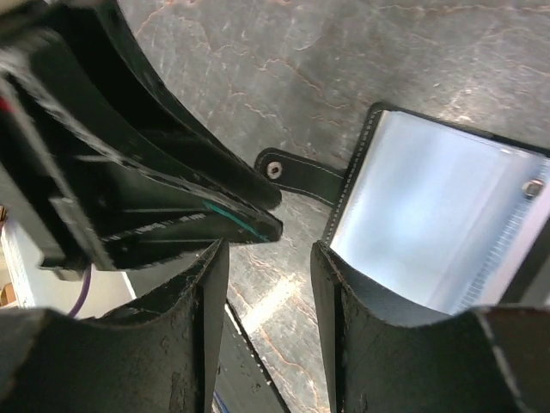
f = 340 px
Prompt: Which sits further from the lens, the spot at pixel 200,110 or the spot at pixel 348,158?
Response: the spot at pixel 200,110

Prompt: Which sits further from the lens, the spot at pixel 70,96 or the spot at pixel 90,175?
Response: the spot at pixel 90,175

Prompt: Which sits further from the lens, the spot at pixel 256,235 or the spot at pixel 267,268?
Response: the spot at pixel 267,268

Prompt: Depth to the spot at pixel 271,199, please. (in centimetres) Roughly is fine.
Response: 18 centimeters

